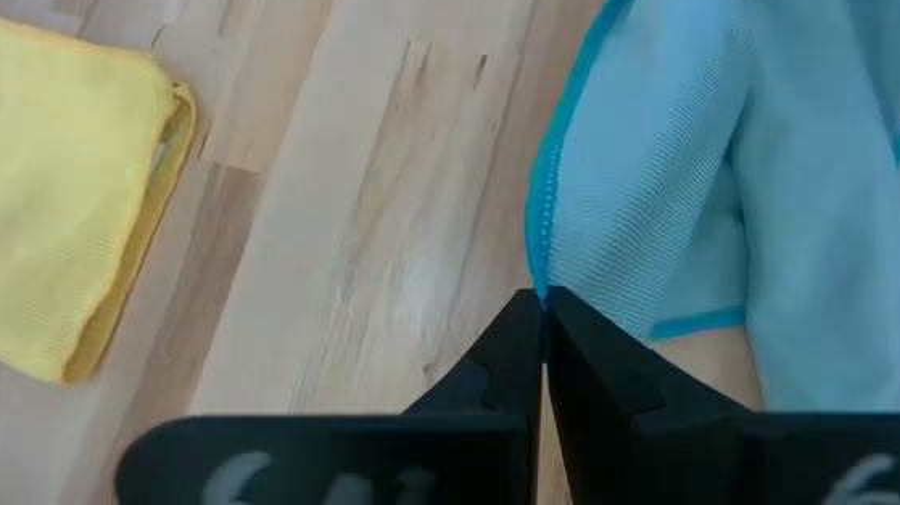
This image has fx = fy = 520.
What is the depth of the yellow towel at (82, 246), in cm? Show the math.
Actual span ≈ 16.1 cm
Opposite edges: (82, 42), (82, 378)
Span in pixels = 378 − 42 = 336 px
Depth = focal length × actual span ÷ span in pixels = 520 × 16.1 ÷ 336 = 24.9 cm
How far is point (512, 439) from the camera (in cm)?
3.5
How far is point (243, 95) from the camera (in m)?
0.24
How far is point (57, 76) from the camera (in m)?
0.26
